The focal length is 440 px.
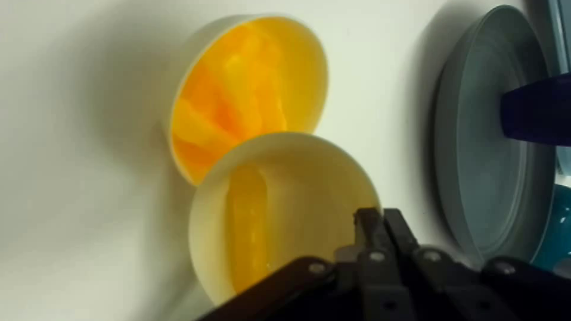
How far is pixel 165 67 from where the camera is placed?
0.204 metres

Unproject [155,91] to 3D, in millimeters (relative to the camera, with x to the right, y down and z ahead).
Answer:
(-59, -31, 201)

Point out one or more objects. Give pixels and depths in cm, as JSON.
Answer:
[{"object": "bowl", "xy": [307, 80], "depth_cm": 22.8}]

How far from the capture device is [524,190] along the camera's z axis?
1.672 feet

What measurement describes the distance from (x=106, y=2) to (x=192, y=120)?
0.193 feet

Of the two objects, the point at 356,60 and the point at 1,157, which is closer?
the point at 1,157

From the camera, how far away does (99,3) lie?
18.4 cm

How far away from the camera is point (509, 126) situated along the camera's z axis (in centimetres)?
46.4

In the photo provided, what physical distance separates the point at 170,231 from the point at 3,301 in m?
0.069

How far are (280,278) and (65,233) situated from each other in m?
0.104

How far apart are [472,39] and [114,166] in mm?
305

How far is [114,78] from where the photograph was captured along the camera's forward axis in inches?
7.40

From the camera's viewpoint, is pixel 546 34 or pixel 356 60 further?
pixel 546 34

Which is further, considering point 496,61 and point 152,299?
point 496,61

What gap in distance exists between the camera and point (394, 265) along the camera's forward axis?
123 mm

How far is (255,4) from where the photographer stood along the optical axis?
0.241m

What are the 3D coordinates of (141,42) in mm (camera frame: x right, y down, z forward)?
(-63, -52, 196)

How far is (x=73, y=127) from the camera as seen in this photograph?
176mm
